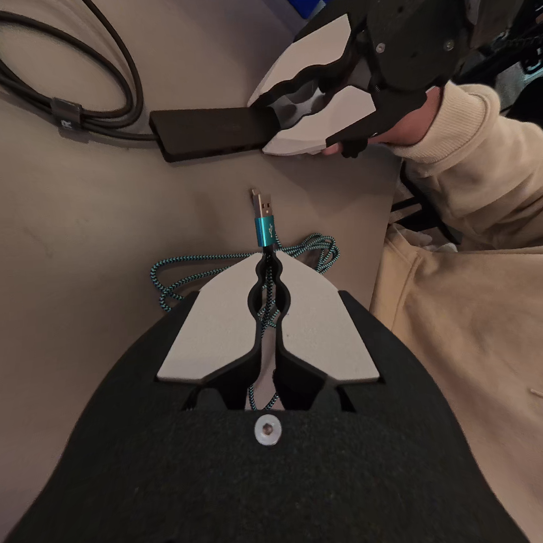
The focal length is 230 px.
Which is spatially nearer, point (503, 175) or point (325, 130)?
point (325, 130)

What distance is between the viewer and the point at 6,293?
0.394ft

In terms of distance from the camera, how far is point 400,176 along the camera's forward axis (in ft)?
1.38

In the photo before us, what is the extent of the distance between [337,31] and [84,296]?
251 millimetres

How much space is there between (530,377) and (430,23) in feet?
1.14

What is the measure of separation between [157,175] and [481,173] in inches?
13.40

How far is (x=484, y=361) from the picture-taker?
11.20 inches

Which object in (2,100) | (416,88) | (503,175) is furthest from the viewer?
(503,175)

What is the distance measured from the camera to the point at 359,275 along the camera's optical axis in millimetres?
258

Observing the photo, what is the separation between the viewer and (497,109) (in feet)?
0.70

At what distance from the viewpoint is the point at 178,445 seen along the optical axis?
0.153 feet

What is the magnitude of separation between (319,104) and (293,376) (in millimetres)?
283

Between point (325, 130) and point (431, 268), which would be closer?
point (325, 130)

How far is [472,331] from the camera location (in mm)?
306

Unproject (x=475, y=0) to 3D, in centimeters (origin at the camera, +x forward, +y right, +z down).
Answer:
(12.2, 11.0, -14.5)

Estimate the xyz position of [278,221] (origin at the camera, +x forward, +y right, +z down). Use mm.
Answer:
(210, 7, -46)

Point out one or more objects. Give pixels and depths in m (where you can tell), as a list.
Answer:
- teal braided USB cable (205, 258)
- beige sleeve (440, 147): 0.230 m
- hub (205, 129): 0.174 m

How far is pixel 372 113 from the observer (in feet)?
0.56
